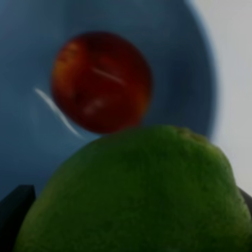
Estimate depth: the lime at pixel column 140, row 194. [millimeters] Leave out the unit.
75

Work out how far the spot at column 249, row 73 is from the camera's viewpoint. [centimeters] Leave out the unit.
27.6

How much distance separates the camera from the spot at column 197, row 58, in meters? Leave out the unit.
0.205

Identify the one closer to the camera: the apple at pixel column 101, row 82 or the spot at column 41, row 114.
apple at pixel column 101, row 82

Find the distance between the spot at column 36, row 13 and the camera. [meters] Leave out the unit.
0.256

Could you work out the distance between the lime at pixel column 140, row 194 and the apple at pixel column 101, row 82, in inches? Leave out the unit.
5.8

